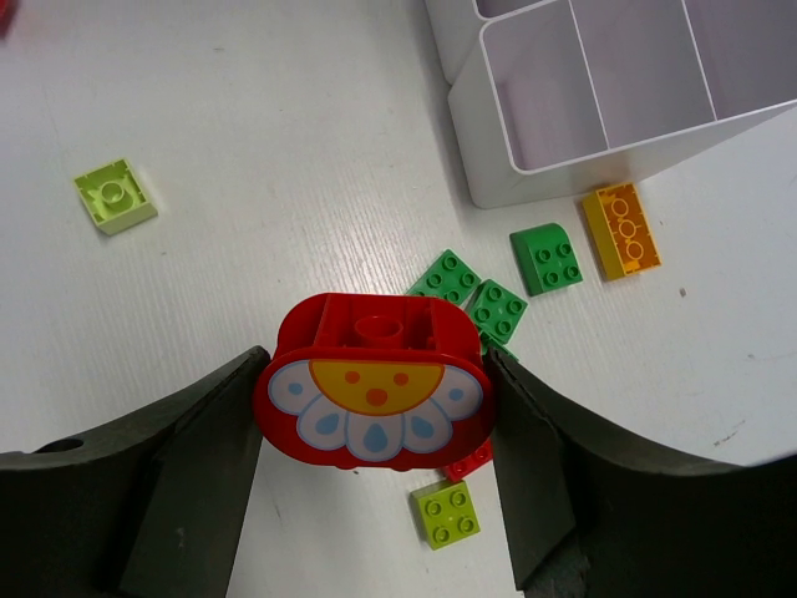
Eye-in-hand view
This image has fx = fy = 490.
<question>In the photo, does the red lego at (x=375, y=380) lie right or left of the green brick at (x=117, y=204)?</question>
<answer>Right</answer>
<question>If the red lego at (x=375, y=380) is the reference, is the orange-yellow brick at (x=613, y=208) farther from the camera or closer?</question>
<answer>Farther</answer>
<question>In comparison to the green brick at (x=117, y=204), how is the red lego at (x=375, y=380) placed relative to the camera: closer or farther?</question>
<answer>Closer</answer>
